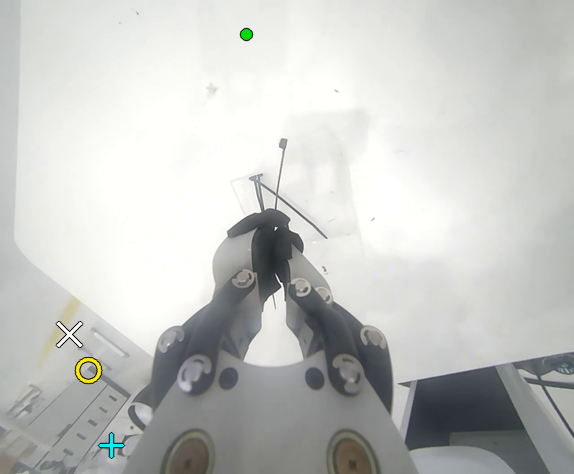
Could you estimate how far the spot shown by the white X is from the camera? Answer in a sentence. The depth at the spot shown by the white X is 232.0 centimeters.
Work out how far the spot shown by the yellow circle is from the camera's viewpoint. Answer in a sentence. The depth of the spot shown by the yellow circle is 245.0 centimeters.
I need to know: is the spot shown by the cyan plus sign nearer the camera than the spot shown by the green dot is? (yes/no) No
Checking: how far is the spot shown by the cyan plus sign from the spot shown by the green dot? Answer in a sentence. A straight line from the spot shown by the cyan plus sign to the spot shown by the green dot would be 346.5 centimeters long.
